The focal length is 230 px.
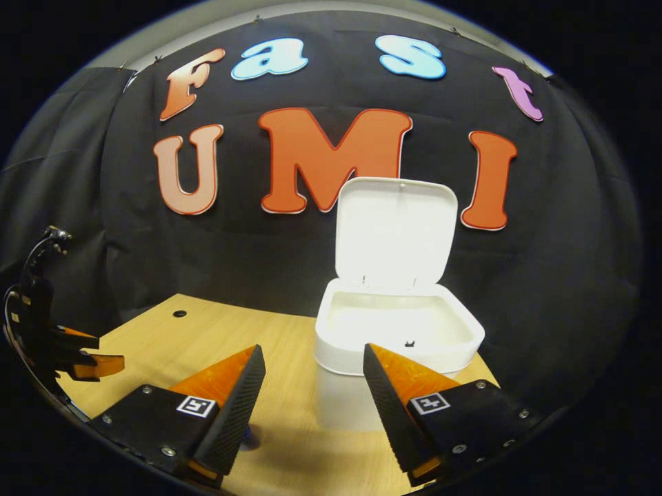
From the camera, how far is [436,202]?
11.92 inches

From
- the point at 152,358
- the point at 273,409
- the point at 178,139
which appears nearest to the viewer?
the point at 273,409

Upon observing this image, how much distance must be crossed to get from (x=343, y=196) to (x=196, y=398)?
319 mm

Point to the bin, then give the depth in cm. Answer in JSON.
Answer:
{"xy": [349, 399], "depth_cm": 19.9}

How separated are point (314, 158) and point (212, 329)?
2.009ft

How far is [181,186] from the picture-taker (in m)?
0.562

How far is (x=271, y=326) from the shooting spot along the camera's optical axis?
60.7 centimetres

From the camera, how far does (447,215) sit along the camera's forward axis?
12.01 inches

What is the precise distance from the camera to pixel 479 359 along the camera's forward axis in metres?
0.437

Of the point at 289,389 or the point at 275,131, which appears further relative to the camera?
the point at 275,131

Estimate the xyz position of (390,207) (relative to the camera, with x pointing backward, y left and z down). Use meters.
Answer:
(-0.320, -0.090, -0.069)

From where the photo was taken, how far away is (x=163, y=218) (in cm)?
62.0

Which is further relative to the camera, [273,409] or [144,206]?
[144,206]

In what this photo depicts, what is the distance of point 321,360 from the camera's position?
19.3 cm

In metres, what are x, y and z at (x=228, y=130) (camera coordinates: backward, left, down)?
(-0.479, 0.270, -0.371)

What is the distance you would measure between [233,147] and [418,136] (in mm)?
474

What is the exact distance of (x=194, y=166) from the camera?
1.739ft

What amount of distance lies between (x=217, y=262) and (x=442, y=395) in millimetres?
725
